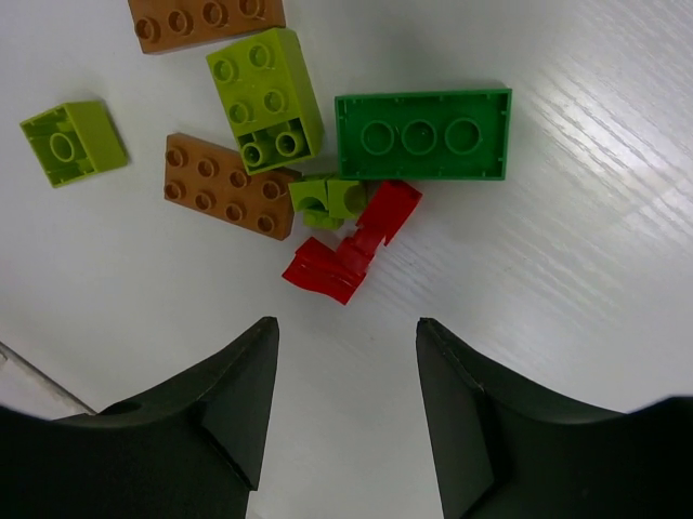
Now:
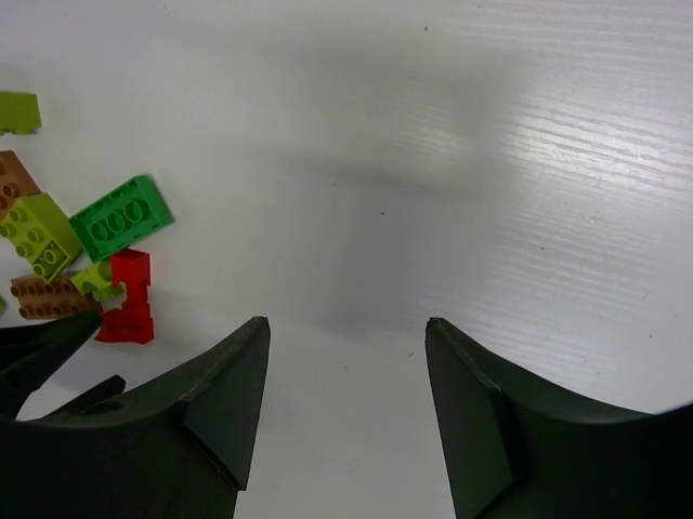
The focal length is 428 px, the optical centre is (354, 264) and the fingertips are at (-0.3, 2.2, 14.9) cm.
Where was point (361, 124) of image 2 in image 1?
out of view
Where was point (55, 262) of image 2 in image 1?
[293, 154]
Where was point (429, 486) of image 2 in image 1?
out of view
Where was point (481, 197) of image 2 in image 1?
out of view
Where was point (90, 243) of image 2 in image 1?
[349, 148]
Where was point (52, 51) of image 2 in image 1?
out of view
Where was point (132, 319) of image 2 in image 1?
[342, 268]
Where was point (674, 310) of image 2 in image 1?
out of view
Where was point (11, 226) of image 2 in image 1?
[235, 66]
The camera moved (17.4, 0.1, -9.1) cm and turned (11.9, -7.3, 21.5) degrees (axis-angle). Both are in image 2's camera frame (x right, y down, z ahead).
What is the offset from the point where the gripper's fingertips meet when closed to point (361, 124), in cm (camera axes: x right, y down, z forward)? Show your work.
In image 1: out of view, so can't triangulate
Depth ≈ 20.8 cm
Right of the camera = (x - centre x) · depth / focal length = (361 - 354) · 20.8 / 428 = 0.3 cm
Down from the camera = (y - centre y) · depth / focal length = (124 - 264) · 20.8 / 428 = -6.8 cm
From the fingertips = (right, down, depth) - fingertips = (0.3, -6.8, 20.8) - (-0.3, 2.2, 14.9) = (0.6, -9.0, 5.9) cm
Is that point where the fingertips would close? no
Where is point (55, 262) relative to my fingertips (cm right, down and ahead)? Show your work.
In image 1: (293, 154)
Lens distortion: small
Corrected for the turn = (293, 154) rotated by (-11.9, 7.3, -21.5) degrees = (329, 263)
Disparity in x = 329 - 55 = 274 px
Pixels from centre = 329 - 354 = -25 px
Depth = (focal length · move right - pixels from centre · move ahead) / disparity = (428 · 17.4 - (-25) · (-9.1)) / 274 = (7447.2 - 227.5) / 274 = 7219.7 / 274 = 26.3 cm
Right of the camera ≈ -18.6 cm
Down from the camera ≈ -0.2 cm
From the fingertips = (right, down, depth) - fingertips = (-18.6, -0.2, 26.3) - (-0.3, 2.2, 14.9) = (-18.3, -2.4, 11.4) cm
Is that point where the fingertips would close? no
